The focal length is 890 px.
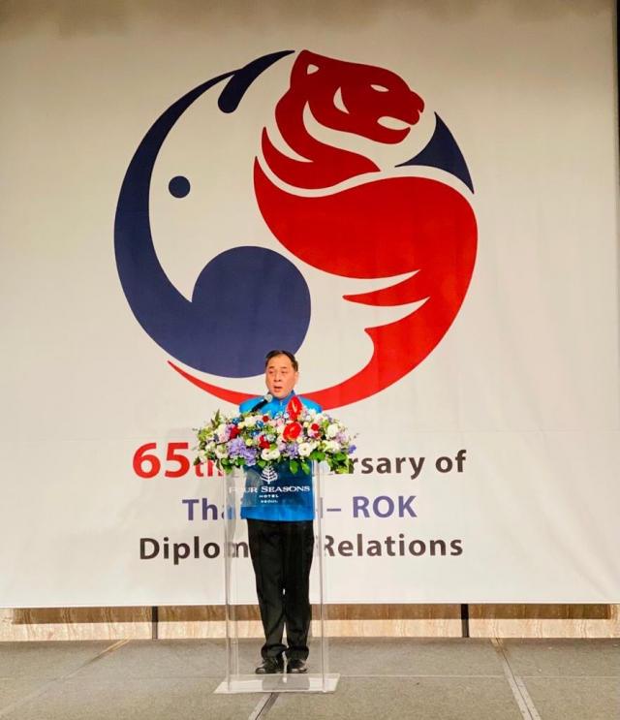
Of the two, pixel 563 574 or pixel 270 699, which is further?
pixel 563 574

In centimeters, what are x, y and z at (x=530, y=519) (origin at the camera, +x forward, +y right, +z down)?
(499, 123, 89)

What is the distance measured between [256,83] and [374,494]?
8.36 ft

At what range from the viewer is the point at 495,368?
509cm

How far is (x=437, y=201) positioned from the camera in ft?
17.2

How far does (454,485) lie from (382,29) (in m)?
2.73

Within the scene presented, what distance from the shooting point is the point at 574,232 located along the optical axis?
16.8 ft

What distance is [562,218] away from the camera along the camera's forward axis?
16.9 feet

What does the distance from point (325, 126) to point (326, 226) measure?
609 millimetres

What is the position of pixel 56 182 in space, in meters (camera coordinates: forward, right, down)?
(5.44, -1.54, -1.08)

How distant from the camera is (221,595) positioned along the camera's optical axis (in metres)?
5.08

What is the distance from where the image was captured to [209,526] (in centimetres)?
512

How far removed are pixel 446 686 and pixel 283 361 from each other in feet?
5.54

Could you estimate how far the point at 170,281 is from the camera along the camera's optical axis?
531 centimetres

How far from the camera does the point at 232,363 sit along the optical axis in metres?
5.23

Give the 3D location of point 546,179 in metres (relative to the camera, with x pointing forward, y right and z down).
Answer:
(5.17, 1.37, -1.04)

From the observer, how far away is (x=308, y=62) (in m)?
5.40

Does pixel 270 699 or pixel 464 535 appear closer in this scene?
pixel 270 699

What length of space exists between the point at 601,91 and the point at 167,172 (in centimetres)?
260

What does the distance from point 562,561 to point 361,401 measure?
1418mm

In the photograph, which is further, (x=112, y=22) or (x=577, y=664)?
(x=112, y=22)
